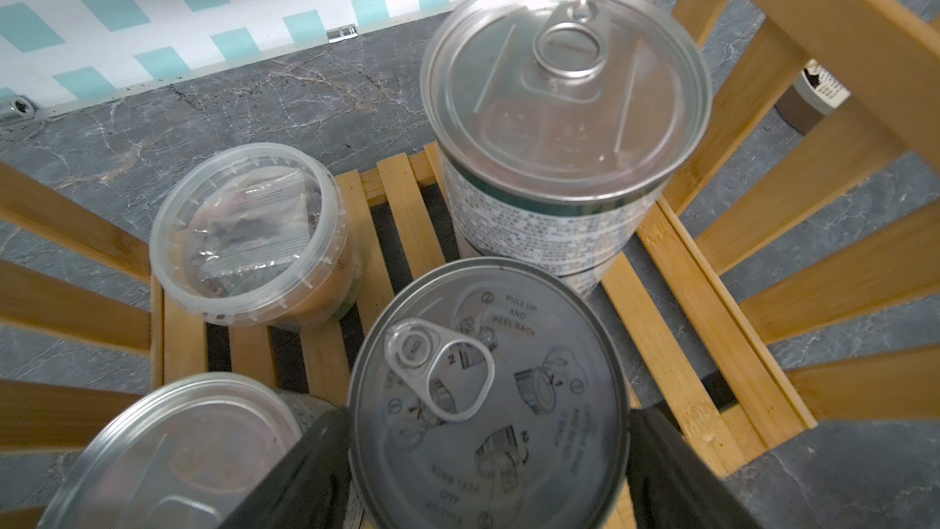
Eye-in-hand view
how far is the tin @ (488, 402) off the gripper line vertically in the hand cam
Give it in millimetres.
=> up: 3
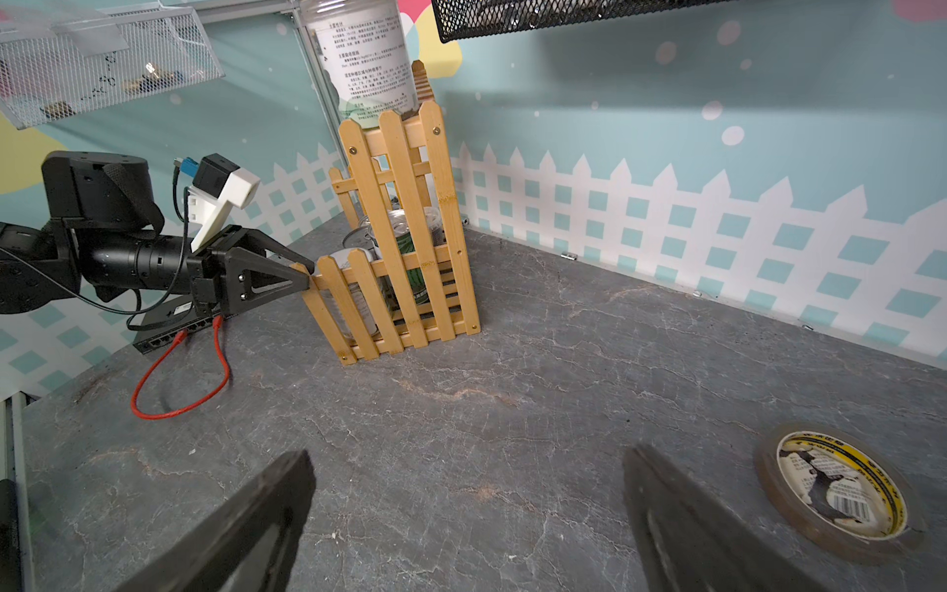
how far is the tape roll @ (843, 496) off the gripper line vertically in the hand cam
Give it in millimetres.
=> down: 188
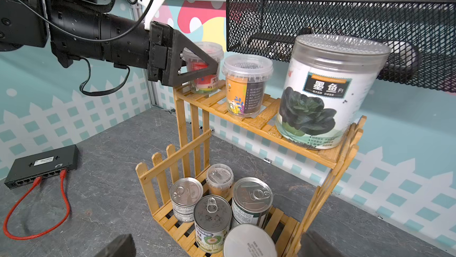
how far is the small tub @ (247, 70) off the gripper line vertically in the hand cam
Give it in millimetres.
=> up: 67
